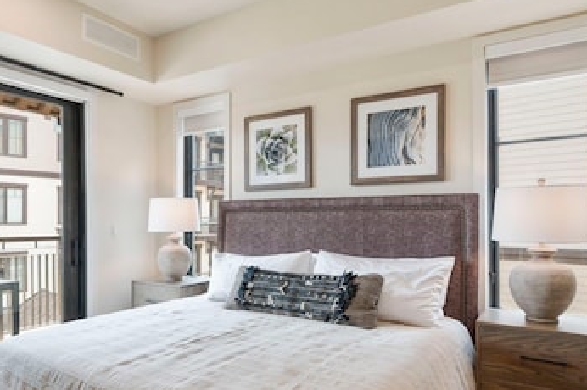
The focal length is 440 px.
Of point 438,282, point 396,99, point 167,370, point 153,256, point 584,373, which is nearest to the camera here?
point 167,370

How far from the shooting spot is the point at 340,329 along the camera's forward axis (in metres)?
2.32

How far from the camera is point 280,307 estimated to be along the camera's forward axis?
2641 millimetres

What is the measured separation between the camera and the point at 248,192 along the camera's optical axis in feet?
12.7

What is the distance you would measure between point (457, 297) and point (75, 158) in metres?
3.20

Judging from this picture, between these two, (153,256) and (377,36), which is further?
(153,256)

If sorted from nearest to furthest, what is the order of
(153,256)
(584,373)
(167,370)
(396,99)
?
(167,370)
(584,373)
(396,99)
(153,256)

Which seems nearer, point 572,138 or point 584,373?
point 584,373

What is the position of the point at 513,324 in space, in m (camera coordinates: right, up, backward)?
(1.11, -0.68, -2.42)

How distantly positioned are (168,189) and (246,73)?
147 cm

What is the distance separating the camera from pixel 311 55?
10.8 feet

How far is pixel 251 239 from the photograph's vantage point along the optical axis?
144 inches

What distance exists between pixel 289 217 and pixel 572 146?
1865mm

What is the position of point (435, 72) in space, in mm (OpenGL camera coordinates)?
(933, 825, -3199)

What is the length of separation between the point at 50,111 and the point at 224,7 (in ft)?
5.61

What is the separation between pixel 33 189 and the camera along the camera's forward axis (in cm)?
340

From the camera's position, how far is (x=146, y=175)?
169 inches

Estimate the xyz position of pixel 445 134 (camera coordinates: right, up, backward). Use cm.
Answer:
(99, 39, -313)

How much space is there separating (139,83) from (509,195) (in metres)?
2.92

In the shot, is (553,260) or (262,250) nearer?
(553,260)

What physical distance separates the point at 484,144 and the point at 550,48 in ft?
2.13

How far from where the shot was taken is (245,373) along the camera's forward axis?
5.28ft

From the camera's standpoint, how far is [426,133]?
10.5 feet
